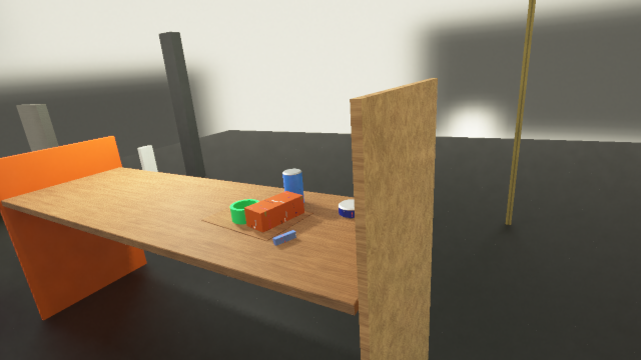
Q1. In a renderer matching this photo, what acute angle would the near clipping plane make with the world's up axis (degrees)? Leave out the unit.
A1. 18

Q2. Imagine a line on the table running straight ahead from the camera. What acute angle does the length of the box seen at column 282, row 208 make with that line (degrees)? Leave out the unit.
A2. 44

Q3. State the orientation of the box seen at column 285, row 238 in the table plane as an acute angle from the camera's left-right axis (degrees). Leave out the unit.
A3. 38

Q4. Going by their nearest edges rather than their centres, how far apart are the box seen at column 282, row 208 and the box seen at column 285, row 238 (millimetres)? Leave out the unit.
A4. 81

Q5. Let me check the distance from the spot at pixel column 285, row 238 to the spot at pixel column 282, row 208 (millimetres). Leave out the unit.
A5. 132

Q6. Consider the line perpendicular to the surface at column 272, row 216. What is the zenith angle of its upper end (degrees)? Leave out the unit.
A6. 90

